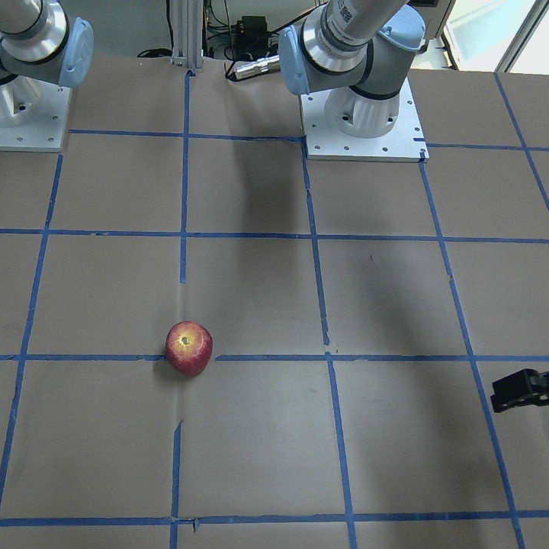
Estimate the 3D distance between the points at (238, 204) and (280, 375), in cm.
34.6
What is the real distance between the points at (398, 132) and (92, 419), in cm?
81.8
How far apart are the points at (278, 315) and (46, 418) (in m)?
0.401
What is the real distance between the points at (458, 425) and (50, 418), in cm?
62.3
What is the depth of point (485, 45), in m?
2.526
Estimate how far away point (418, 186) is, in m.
1.050
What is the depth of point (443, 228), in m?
1.004
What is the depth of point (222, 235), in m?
0.979
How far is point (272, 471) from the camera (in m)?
0.771
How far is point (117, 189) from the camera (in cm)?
101.6
